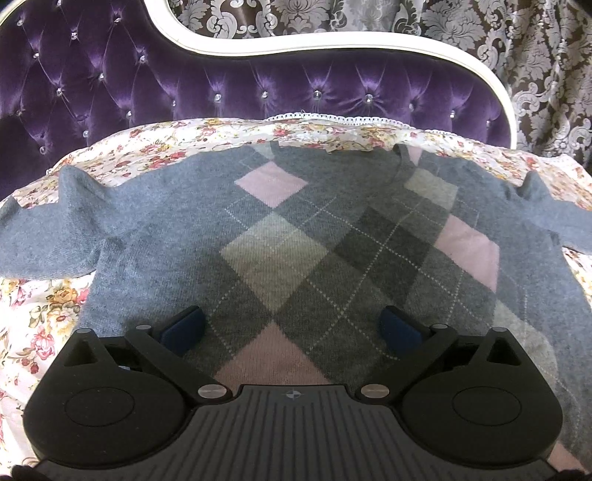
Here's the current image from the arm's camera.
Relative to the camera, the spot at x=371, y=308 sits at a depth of 0.135 m.
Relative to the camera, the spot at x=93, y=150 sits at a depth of 0.368 m.
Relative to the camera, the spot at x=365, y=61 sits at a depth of 0.397 m.
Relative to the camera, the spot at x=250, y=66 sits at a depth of 0.420 m.
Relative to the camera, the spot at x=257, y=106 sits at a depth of 0.453 m.
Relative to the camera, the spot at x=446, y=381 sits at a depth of 0.058 m.
